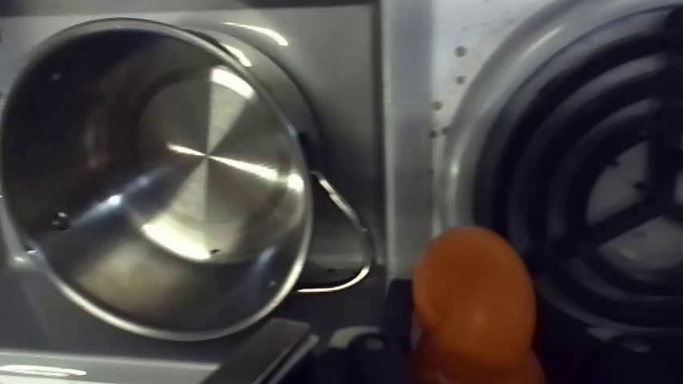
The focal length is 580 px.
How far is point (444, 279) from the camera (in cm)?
14.2
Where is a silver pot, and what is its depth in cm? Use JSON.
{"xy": [154, 136], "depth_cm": 27.5}
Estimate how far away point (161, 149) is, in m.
0.28
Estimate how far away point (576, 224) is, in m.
0.19
